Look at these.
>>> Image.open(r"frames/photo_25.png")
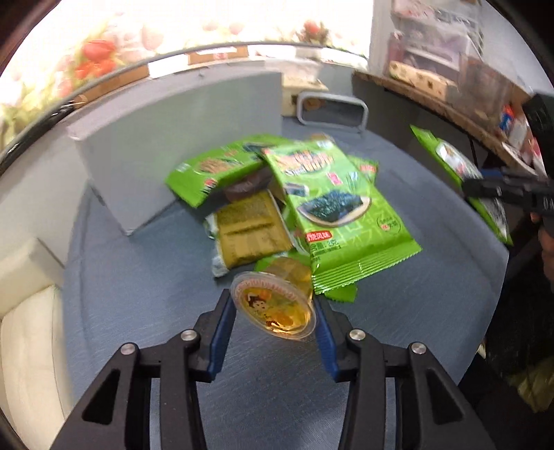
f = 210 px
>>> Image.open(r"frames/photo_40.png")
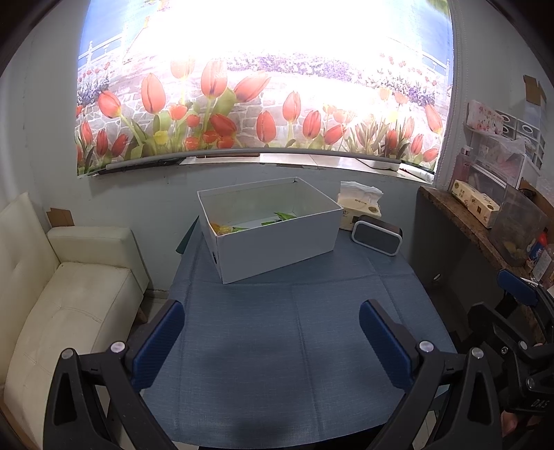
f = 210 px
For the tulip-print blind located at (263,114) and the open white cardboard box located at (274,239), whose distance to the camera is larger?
The tulip-print blind.
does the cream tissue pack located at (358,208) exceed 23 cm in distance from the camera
Yes.
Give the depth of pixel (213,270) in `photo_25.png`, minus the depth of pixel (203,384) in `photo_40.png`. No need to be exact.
-7 cm.
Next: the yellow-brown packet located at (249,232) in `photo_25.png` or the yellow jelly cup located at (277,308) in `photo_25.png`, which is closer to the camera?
The yellow jelly cup.
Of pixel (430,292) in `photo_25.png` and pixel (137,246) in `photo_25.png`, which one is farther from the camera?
Pixel (137,246) in `photo_25.png`.
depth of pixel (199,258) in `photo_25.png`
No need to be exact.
19 cm.
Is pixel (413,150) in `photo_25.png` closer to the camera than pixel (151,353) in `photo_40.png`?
No.
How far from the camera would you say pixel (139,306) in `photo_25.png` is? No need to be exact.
15 cm.
